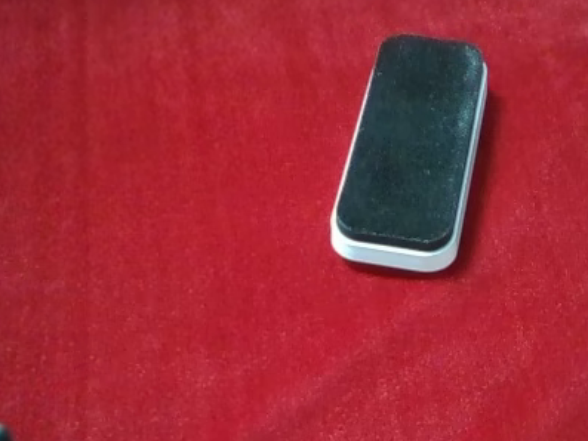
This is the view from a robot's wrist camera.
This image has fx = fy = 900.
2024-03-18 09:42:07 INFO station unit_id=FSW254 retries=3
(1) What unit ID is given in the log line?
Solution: The unit ID in the log line is FSW254.
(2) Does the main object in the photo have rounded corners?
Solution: Yes, it does
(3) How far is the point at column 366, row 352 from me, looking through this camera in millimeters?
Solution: approximately 397mm
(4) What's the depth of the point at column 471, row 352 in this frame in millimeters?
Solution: approximately 391mm
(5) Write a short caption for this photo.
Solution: Black and white eraser on red cloth
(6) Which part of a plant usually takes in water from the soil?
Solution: The roots
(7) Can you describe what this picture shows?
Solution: A board eraser with a dark felt pad and a white body lies felt side up on a red, velvety cloth.
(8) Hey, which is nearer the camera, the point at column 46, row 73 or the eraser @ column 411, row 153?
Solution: the eraser @ column 411, row 153
